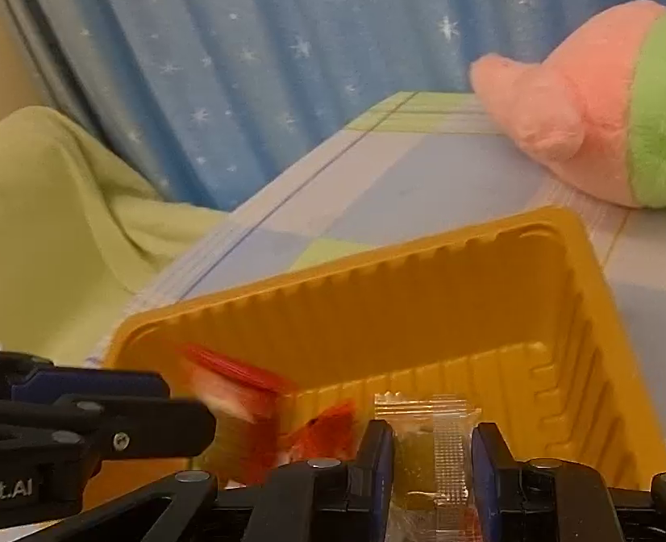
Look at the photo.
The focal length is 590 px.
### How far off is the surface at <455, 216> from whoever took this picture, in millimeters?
about 443 mm

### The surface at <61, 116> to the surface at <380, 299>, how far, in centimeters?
about 116.5 cm

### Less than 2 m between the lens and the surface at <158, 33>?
yep

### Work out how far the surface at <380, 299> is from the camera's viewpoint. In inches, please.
about 12.4 in

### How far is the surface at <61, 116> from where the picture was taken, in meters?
about 1.222 m

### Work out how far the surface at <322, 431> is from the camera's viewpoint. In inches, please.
about 11.3 in

